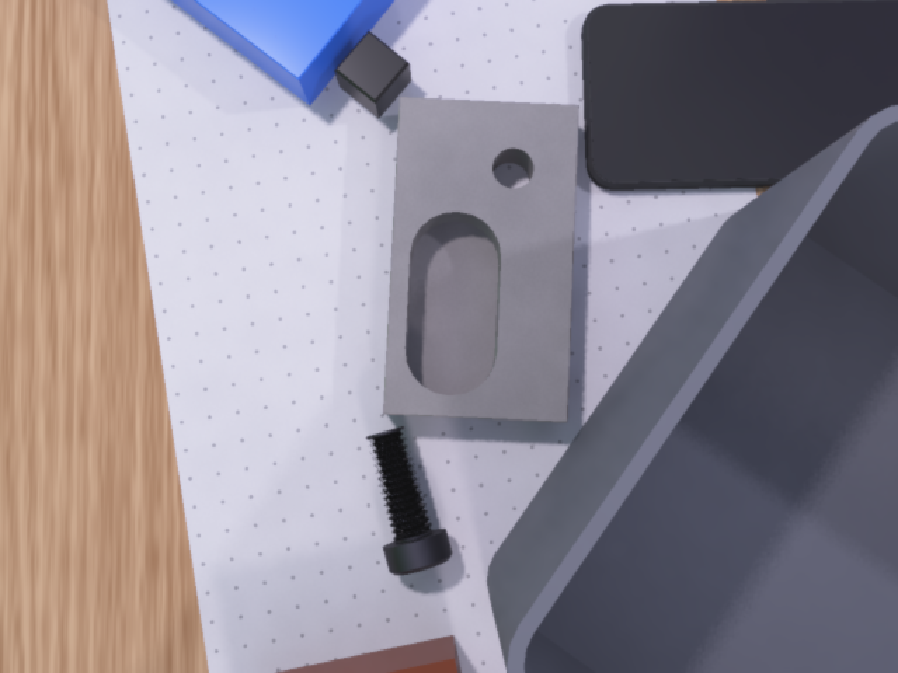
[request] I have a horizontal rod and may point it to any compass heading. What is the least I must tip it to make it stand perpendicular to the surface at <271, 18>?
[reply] Roughly 90 deg
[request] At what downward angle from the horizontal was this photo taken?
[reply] Roughly 85 deg
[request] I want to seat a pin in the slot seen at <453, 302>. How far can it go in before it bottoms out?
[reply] Roughly 18 millimetres
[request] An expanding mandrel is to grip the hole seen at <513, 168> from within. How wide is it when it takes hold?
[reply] Roughly 16 millimetres
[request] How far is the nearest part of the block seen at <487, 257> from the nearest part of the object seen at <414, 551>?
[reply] Roughly 4 millimetres
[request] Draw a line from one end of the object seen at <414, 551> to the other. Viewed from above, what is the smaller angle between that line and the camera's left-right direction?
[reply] Roughly 74 deg
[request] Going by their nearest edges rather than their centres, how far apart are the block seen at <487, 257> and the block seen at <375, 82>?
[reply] Roughly 6 millimetres
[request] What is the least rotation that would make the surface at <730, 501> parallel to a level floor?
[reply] Roughly 0 deg
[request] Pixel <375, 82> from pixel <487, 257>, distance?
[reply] Roughly 80 millimetres
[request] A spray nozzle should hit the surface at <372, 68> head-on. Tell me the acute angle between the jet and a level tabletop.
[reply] Roughly 90 deg
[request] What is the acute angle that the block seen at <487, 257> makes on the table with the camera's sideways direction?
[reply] Roughly 87 deg
